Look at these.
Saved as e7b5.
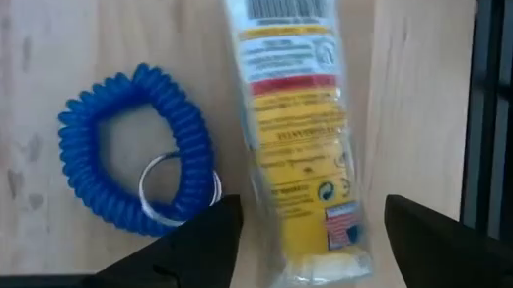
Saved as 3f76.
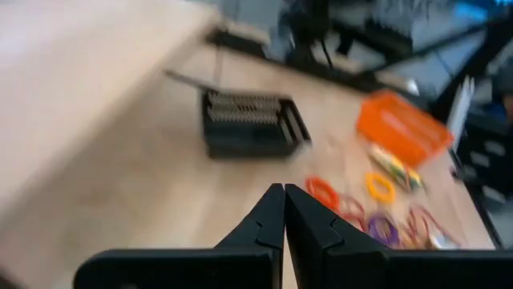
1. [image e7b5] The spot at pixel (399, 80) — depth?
The spot at pixel (399, 80) sits about 119 mm away.
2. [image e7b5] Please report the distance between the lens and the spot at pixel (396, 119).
The spot at pixel (396, 119) sits about 119 mm away.
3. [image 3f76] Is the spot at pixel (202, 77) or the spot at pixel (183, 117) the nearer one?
Going with the spot at pixel (183, 117).
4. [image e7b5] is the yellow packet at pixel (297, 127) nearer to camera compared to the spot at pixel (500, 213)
Yes.
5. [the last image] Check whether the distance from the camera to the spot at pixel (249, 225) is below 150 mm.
Yes.
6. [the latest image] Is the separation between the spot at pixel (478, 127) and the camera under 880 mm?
Yes.
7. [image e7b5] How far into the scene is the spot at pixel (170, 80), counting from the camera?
Maybe 104 mm.
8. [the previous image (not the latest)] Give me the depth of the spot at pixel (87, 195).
I'd say 99 mm.
